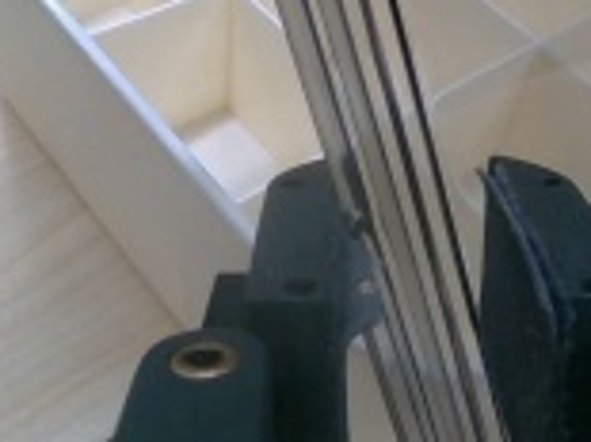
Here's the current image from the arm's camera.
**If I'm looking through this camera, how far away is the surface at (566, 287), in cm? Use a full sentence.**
In this image, the depth of the surface at (566, 287) is roughly 7.6 cm.

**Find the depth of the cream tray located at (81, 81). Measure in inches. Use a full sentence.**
In this image, the depth of the cream tray located at (81, 81) is roughly 6.9 in.

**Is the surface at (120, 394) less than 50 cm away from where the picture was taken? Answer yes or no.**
Yes

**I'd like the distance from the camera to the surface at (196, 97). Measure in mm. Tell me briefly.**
The surface at (196, 97) is at a depth of 242 mm.

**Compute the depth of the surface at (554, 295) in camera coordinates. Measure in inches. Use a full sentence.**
The distance between the lens and the surface at (554, 295) is 3.0 in.

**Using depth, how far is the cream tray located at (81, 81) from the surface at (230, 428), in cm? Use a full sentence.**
The vector from the cream tray located at (81, 81) to the surface at (230, 428) has a length of 12.8 cm.

